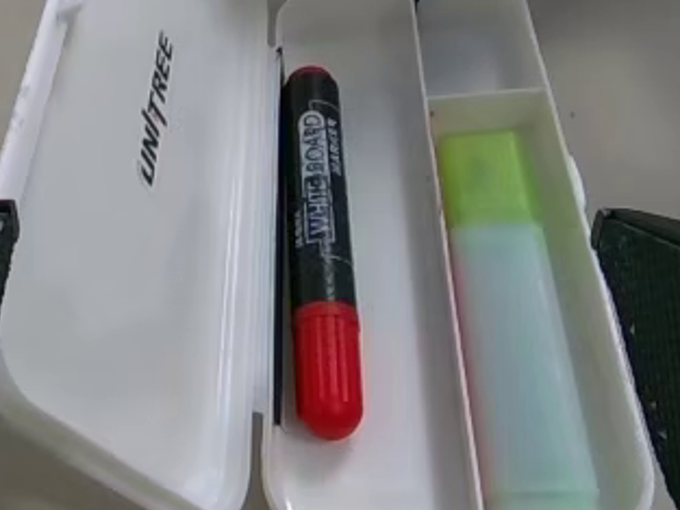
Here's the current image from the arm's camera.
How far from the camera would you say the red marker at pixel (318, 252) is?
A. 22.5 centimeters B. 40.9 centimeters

A

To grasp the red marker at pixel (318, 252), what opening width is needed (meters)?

0.018 meters.

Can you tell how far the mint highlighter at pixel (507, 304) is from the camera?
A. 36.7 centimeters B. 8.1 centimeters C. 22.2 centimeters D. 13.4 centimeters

C

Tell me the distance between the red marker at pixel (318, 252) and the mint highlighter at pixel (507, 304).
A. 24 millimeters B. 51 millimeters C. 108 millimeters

B

